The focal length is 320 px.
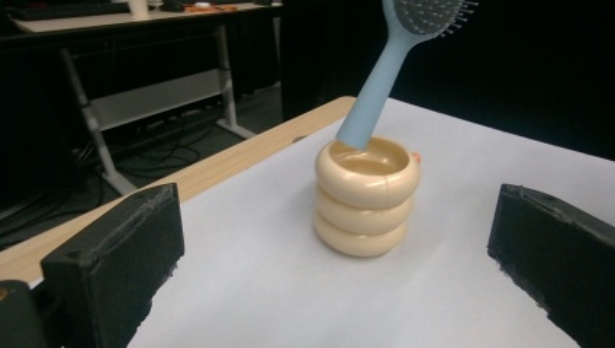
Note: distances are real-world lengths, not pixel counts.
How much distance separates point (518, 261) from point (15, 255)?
0.470 meters

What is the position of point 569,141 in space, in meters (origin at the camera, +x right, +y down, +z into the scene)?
(0.560, -0.070, 0.669)

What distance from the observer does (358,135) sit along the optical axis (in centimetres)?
26.5

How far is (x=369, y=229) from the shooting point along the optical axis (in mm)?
302

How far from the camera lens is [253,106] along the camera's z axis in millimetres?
2385

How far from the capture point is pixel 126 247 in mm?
62

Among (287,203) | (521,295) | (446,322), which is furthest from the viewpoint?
(287,203)

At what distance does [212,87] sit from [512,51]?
1.594 meters

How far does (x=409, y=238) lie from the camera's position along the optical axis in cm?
35.4

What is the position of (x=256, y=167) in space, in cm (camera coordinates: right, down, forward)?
(-7.6, -1.0, 46.6)

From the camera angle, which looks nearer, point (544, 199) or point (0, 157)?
point (544, 199)

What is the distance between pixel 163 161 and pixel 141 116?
0.850 ft

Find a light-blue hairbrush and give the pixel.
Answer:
[395,68]

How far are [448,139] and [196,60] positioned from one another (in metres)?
1.616

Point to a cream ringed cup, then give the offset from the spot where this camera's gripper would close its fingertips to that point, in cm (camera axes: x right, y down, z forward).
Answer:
(367, 196), offset (4.4, 1.2, 16.7)

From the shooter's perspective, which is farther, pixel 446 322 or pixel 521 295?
pixel 521 295

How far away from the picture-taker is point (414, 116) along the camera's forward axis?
621 millimetres

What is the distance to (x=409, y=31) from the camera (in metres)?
0.269

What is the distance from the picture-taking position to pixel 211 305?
28.1 centimetres
